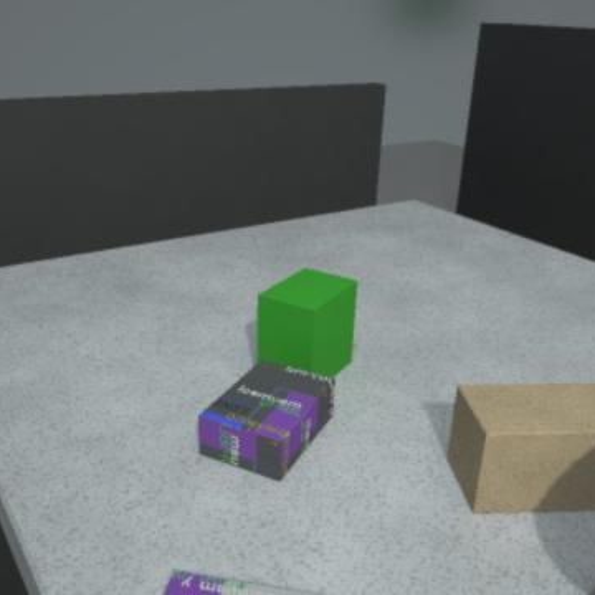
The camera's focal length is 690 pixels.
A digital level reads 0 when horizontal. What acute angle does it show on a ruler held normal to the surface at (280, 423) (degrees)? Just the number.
89
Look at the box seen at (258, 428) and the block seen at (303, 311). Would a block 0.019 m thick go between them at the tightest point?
No.
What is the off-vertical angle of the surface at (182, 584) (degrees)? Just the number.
90
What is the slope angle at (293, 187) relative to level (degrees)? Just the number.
90
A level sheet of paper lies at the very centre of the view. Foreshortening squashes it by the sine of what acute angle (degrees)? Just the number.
23
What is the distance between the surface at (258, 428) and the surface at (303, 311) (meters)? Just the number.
0.081
